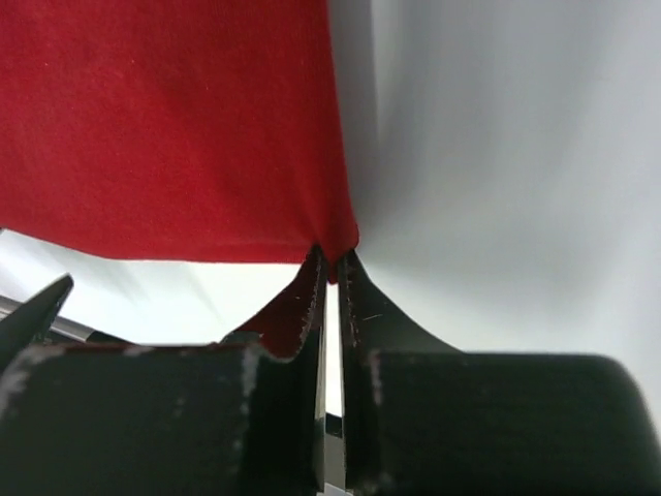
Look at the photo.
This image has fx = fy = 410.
Looking at this photo, is the point at (577, 161) or the point at (293, 161) farther from where the picture was taken? Answer in a sentence.
The point at (293, 161) is further.
From the camera, how far is the point at (294, 297)? Answer in a sentence.
The camera is 9.9 centimeters from the point at (294, 297).
Report the point-to-point distance between the point at (577, 161) and the point at (293, 161). Answer in a sentence.
It comes to 7.5 centimeters.
How far apart are the point at (420, 425) and the point at (294, 297) in real space, point to point? Answer in a sentence.
The distance is about 7.1 centimeters.
Work out how far the point at (370, 74) is from the camera's viewpoint. Tell me briefly.
Approximately 9.7 centimeters.
The point at (560, 117) and the point at (420, 425): which one is nearer to the camera? Tell me briefly.
Going with the point at (420, 425).
